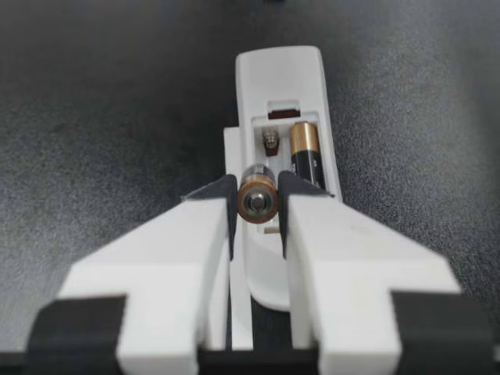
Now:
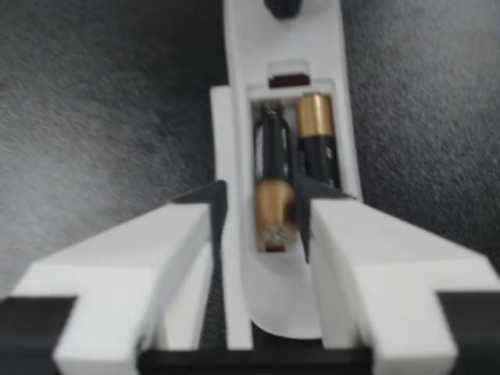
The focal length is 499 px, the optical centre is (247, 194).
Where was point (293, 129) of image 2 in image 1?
[288, 152]
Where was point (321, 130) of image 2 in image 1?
[309, 148]
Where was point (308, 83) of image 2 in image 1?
[298, 115]
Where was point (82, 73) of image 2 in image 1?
[123, 119]
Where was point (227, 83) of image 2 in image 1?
[237, 125]
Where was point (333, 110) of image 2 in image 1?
[318, 133]
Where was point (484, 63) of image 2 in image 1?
[439, 108]
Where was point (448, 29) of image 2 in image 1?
[409, 85]
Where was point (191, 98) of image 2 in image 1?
[207, 135]
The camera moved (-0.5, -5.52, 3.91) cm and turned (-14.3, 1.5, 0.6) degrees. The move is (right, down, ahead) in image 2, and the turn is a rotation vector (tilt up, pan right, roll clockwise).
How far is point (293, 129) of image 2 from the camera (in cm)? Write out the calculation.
In image 1: (288, 152)
Lens distortion: small
Without the rotation = (288, 152) rotated by (14.3, -1.5, -0.6) degrees = (276, 21)
Shift in y = 21 - 129 = -108 px
Pixels from centre = 21 - 194 = -173 px
Depth = (focal length * move down - pixels from centre * move ahead) / shift = (499 * (-5.52) - (-173) * 3.91) / (-108) = (-2754.48 - (-676.43)) / (-108) = -2078.05 / (-108) = 19.2 cm
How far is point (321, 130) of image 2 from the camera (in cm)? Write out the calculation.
In image 1: (309, 148)
Lens distortion: small
Without the rotation = (309, 148) rotated by (14.3, -1.5, -0.6) degrees = (298, 16)
Shift in y = 16 - 130 = -114 px
Pixels from centre = 16 - 194 = -178 px
Depth = (focal length * move down - pixels from centre * move ahead) / shift = (499 * (-5.52) - (-178) * 3.91) / (-114) = (-2754.48 - (-695.98)) / (-114) = -2058.5 / (-114) = 18.1 cm
